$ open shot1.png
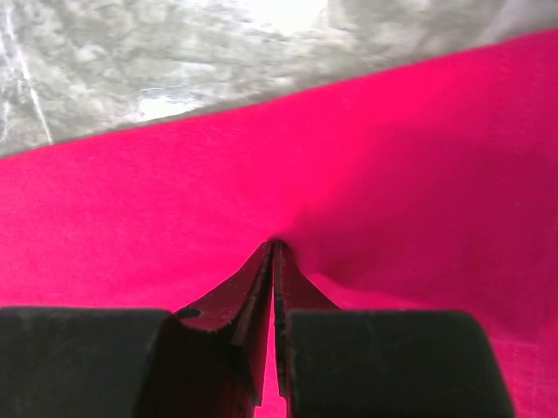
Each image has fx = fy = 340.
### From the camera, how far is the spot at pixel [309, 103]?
11.5 centimeters

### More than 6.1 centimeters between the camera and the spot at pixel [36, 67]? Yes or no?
yes

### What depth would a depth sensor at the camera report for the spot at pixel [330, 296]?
15.0 centimeters

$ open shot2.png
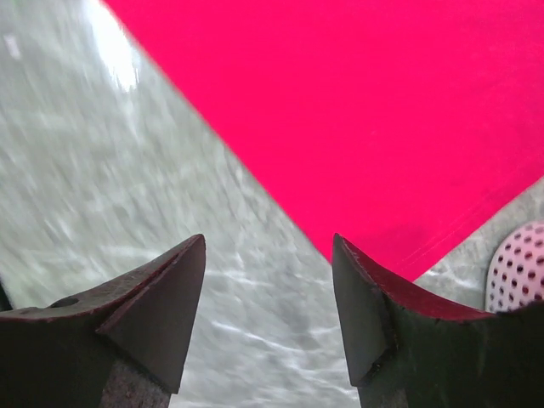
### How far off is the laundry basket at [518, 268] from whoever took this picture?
24.8 centimeters

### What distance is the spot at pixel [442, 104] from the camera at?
25.4 centimeters

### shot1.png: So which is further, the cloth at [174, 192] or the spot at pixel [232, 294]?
the cloth at [174, 192]

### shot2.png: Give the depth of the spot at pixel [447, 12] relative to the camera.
24.0 centimeters

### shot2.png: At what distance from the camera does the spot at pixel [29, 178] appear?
23.5 centimeters

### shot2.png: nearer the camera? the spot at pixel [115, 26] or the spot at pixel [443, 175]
the spot at pixel [115, 26]

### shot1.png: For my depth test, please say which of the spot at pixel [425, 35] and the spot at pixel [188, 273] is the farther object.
the spot at pixel [188, 273]

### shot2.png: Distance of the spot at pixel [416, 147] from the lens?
25.9 centimeters

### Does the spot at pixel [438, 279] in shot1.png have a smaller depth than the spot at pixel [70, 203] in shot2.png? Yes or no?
yes

